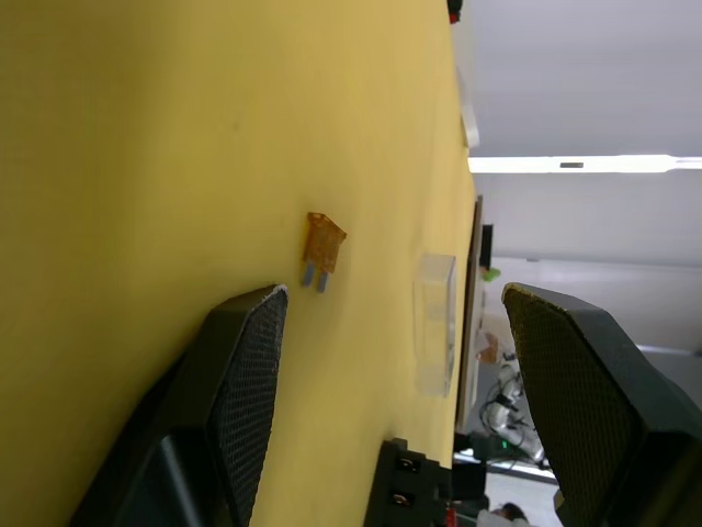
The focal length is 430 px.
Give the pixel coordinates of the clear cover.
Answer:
(436, 323)

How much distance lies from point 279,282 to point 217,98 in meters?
0.05

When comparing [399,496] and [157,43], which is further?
[399,496]

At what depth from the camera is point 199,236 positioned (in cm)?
8.0

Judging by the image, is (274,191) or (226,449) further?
(274,191)

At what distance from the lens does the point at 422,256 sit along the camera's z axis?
0.31m

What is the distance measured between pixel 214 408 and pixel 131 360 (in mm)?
17

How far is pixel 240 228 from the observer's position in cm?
9.2

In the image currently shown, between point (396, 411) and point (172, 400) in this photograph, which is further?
point (396, 411)

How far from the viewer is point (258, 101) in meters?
0.10

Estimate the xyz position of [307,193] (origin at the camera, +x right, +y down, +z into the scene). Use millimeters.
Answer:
(-12, -19, 121)

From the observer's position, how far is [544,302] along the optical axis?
3.20 inches

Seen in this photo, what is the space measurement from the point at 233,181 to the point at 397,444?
0.20 metres

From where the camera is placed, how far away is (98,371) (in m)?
0.06

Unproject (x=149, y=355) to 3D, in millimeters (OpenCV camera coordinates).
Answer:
(-32, 15, 70)

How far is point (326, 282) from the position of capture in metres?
0.14

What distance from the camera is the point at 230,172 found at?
0.09 metres

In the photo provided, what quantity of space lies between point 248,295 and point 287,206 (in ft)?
0.10
